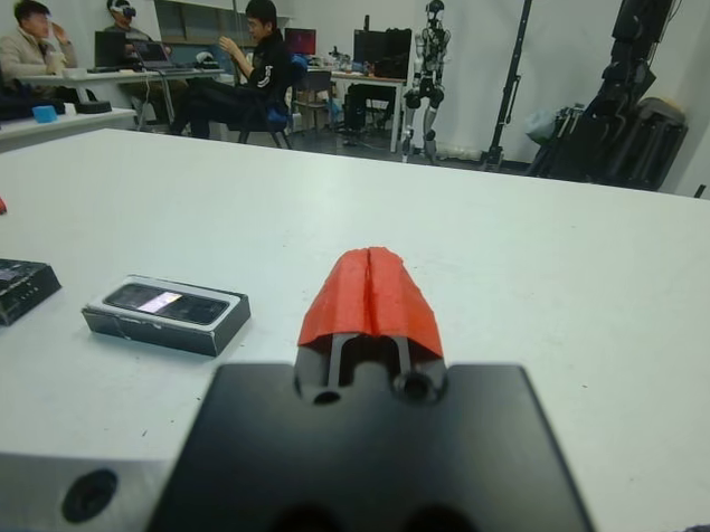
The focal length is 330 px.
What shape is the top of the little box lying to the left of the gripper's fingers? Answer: Rectangular
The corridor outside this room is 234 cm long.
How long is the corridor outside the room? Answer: The corridor is 234 cm long.
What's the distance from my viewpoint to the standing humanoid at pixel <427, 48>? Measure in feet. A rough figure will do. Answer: 9 feet
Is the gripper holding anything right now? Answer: No, nothing
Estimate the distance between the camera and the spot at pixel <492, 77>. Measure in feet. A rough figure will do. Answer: 10 feet
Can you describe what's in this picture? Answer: A gripper with red-covered fingertips points over a white table with small dark boxes on it, while people sit at desks and a humanoid robot stands in the background.
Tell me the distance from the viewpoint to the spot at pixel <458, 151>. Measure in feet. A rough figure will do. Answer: 11 feet
